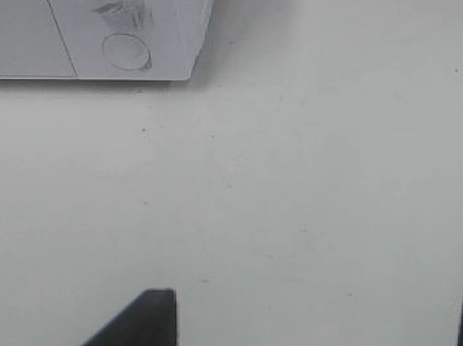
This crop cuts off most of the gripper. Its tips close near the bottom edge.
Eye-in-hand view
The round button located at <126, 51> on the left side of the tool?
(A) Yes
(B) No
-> A
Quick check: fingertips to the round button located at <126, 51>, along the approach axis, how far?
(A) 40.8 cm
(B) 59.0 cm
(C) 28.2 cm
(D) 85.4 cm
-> A
